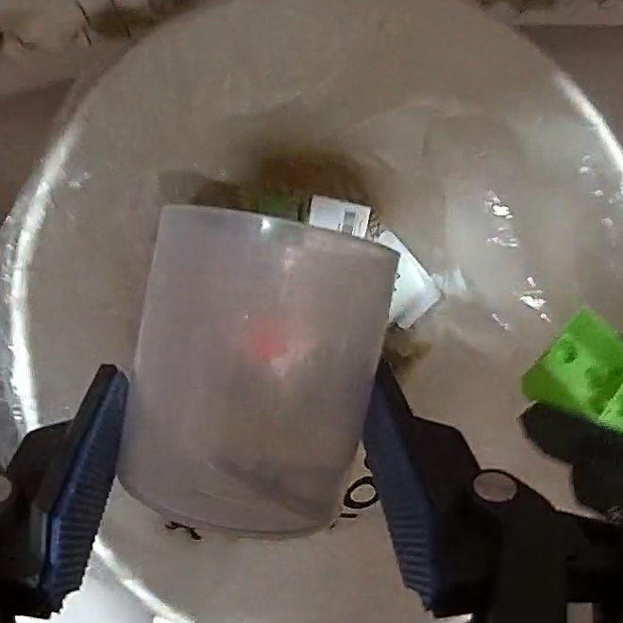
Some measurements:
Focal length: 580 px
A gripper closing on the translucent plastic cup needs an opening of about 44 millimeters.
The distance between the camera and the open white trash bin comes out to 172 millimeters.
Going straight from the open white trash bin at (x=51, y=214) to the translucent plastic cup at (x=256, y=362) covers 103 millimeters.
